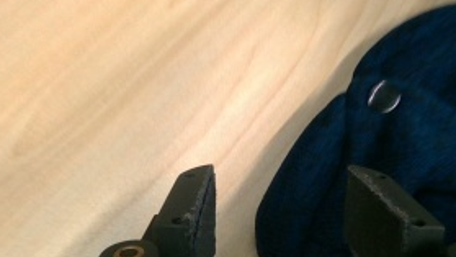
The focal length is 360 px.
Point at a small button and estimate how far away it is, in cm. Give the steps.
Position in the image: (384, 97)
Edges: (371, 90), (398, 104)
Span in pixels = √((398 - 371)² + (104 - 90)²) = 30 px
Actual span ≈ 1.1 cm
Distance from the camera = focal length × actual span / span in pixels = 360 × 1.1 / 30 = 13.2 cm
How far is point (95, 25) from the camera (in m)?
0.172
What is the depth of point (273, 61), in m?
0.174
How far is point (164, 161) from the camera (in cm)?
15.4
